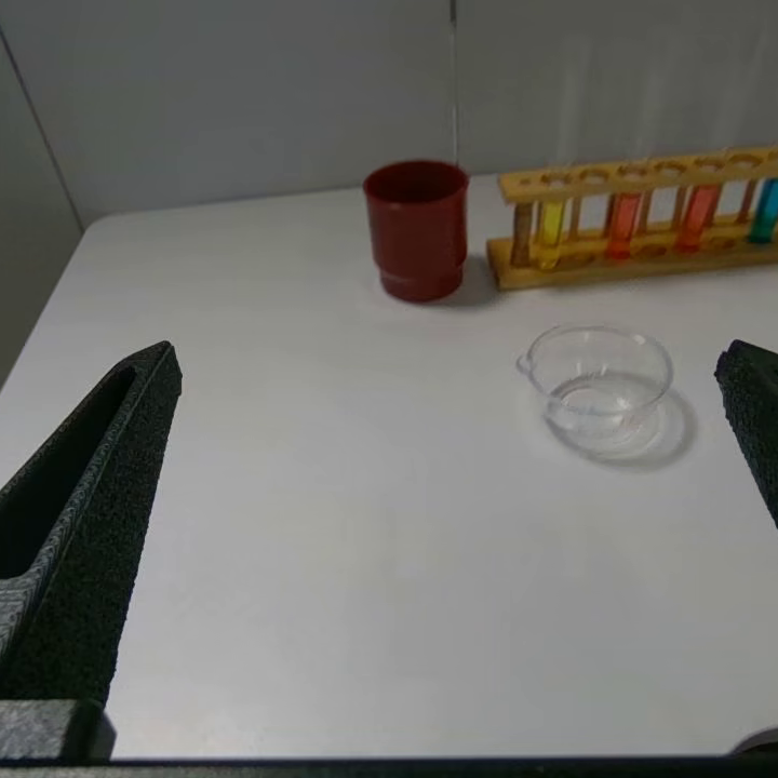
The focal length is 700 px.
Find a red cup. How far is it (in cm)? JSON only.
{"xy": [431, 219], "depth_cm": 51.2}
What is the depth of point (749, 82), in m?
0.687
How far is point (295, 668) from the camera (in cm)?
34.0
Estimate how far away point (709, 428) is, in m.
0.437
